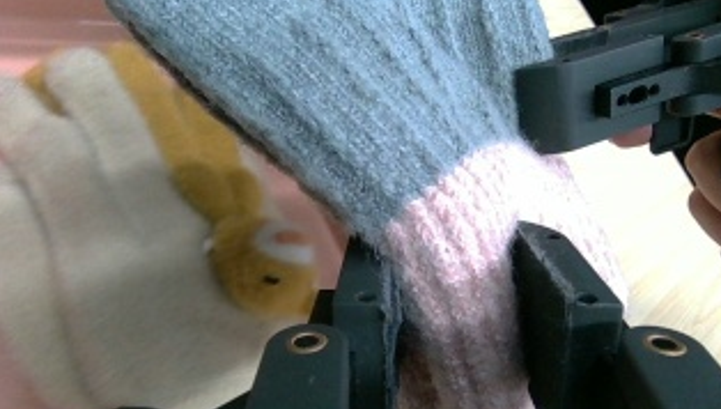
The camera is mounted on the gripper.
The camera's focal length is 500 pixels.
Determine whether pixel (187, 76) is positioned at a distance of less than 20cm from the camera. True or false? true
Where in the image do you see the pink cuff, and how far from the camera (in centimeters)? (464, 242), 8.8cm
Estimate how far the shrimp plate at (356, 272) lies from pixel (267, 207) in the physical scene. no shrimp plate in this image
